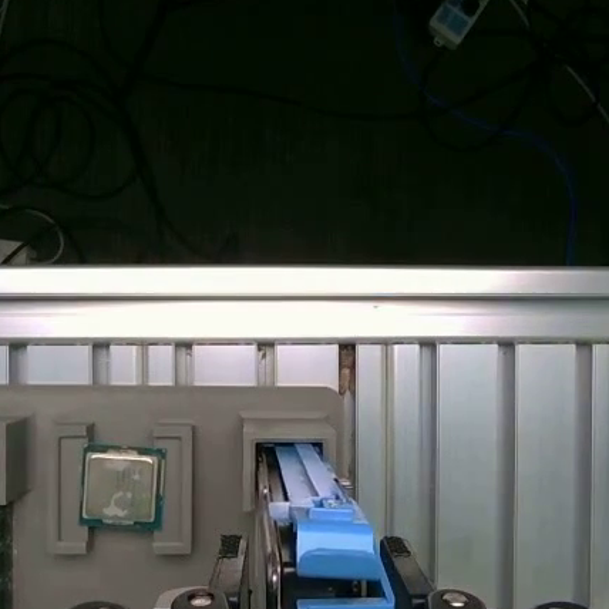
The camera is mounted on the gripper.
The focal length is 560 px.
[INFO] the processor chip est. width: 37 millimetres
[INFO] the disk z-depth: 180 millimetres
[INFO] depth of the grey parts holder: 264 millimetres
